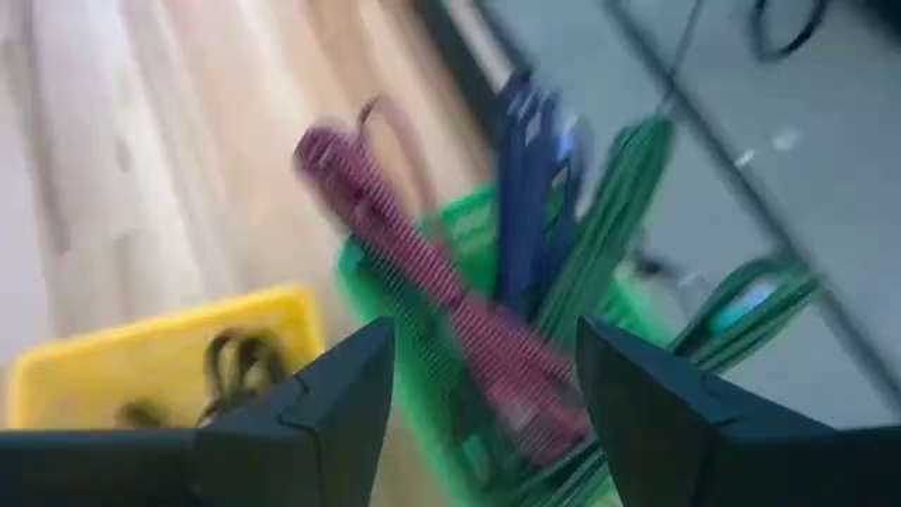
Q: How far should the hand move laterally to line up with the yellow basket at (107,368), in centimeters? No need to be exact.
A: 15 centimeters left, roughly.
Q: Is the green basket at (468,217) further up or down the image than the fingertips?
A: The green basket at (468,217) is further up in the image.
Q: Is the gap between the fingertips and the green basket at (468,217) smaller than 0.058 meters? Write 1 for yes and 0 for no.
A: 0
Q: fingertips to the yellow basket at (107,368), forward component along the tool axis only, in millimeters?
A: 66 millimeters ahead.
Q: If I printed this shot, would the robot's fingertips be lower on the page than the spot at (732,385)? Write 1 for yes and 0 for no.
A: 0.
